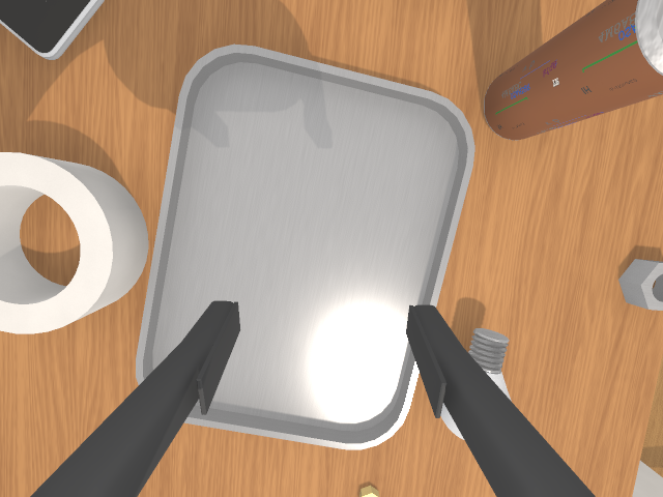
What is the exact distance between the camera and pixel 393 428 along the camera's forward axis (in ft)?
0.91

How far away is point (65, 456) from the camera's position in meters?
0.28

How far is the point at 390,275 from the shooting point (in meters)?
0.28

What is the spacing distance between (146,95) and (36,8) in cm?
8.6

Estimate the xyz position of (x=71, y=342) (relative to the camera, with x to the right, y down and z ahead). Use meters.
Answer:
(-0.208, 0.075, 0.272)

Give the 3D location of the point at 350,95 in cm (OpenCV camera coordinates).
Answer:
(1.5, -11.6, 25.8)

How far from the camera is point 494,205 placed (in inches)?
10.92

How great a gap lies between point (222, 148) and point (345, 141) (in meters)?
0.09

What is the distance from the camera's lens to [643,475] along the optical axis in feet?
4.05

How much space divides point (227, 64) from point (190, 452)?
0.32 m

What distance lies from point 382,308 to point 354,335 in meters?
0.03

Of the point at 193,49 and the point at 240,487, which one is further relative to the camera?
the point at 240,487

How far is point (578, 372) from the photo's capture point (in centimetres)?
30.0

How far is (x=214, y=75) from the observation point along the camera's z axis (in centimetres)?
25.1

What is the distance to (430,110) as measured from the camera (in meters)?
0.26

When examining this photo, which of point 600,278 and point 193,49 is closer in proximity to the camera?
point 193,49

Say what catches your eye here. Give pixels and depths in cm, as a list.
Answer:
- tray (305, 239): 26.9 cm
- can (582, 71): 17.0 cm
- nut (641, 284): 27.1 cm

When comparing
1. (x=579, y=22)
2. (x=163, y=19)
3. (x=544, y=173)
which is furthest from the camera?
(x=544, y=173)
